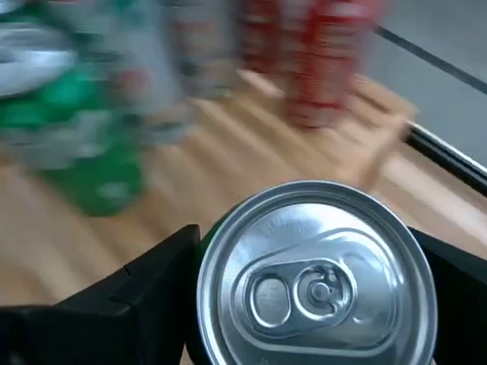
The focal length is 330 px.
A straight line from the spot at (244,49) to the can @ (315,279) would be 25.9 centimeters long.
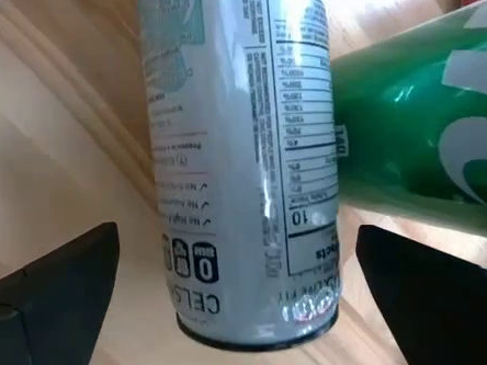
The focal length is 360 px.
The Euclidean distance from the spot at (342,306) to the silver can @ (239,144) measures 12.0 centimeters.
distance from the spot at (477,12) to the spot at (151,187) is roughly 11.0 centimeters
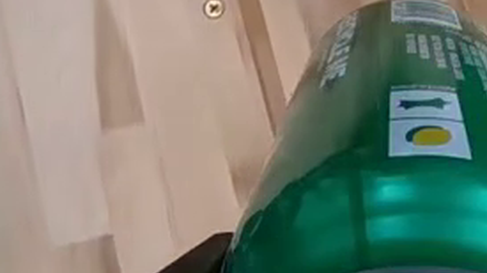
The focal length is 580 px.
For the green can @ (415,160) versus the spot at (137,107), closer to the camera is the green can @ (415,160).
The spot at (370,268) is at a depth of 7.1 centimeters.
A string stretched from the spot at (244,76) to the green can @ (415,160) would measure 17.1 centimeters.
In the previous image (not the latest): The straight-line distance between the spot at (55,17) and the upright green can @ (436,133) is 12.2 centimeters.
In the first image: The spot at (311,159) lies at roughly 27.2 centimeters from the camera.
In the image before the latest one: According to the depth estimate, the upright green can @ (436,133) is 8.4 centimeters from the camera.
